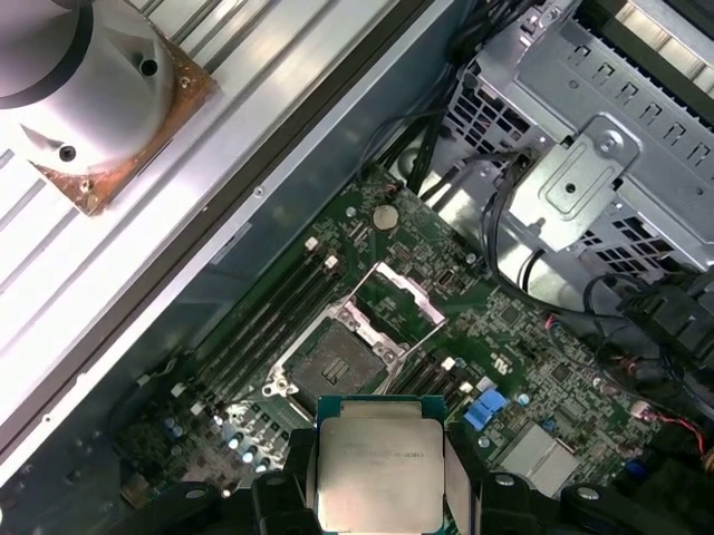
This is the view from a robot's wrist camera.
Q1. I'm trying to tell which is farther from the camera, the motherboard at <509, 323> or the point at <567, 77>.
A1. The farther one is the motherboard at <509, 323>.

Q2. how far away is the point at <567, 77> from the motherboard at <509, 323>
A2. approx 6.9 inches

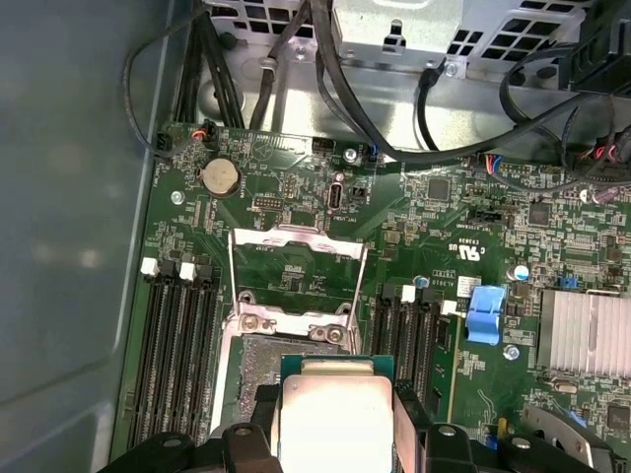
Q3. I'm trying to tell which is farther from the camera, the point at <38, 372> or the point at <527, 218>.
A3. The farther one is the point at <527, 218>.

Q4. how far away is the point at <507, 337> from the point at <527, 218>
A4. approx 2.7 inches

